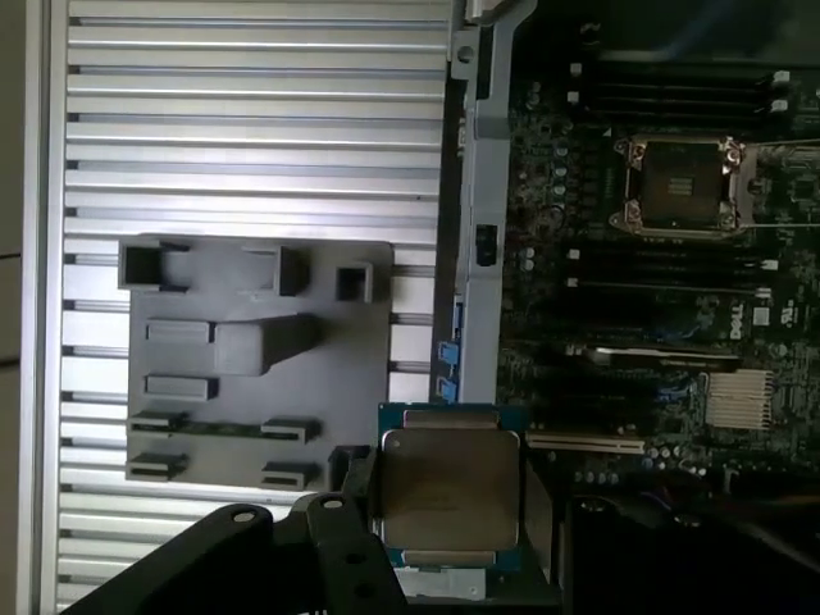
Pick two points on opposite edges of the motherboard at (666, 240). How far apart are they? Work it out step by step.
Real size: about 30.9 cm
Edge pixels: (656, 472), (675, 64)
Apparent size = sqrt((675 - 656)^2 + (472 - 64)^2) = 408 px
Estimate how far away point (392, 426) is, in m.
0.160
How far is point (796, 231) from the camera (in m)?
0.379
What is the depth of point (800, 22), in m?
0.322
